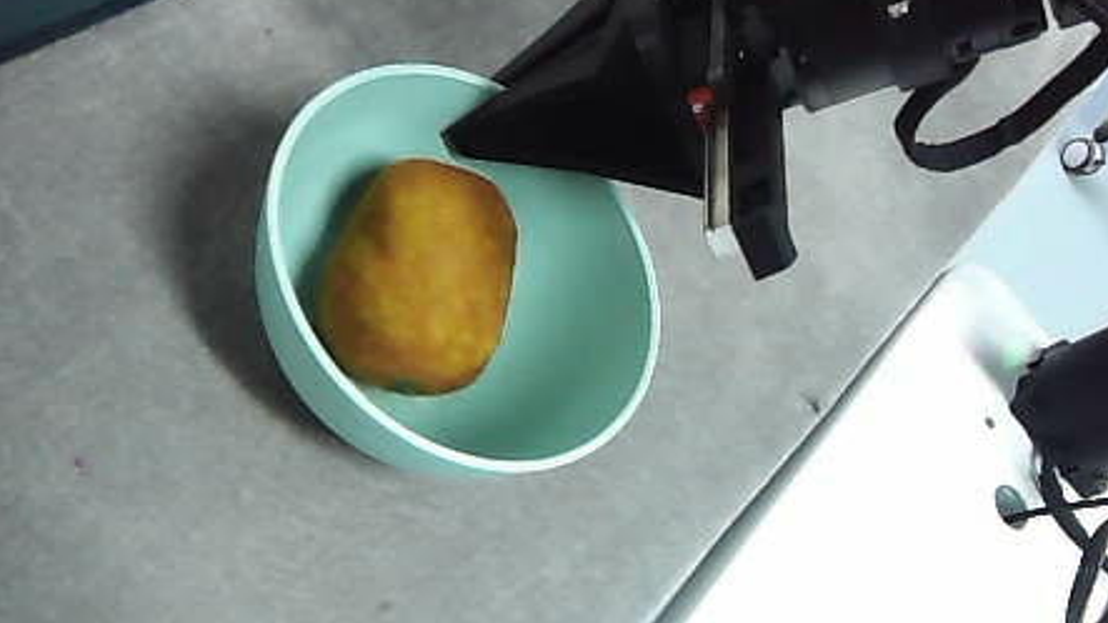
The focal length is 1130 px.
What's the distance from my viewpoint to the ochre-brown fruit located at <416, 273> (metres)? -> Approximately 0.313 m
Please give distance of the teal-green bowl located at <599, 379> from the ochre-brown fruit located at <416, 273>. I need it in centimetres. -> Approximately 6.3 cm
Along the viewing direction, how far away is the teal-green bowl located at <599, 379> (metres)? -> Approximately 0.334 m
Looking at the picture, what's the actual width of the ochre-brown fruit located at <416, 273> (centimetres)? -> Approximately 5.4 cm
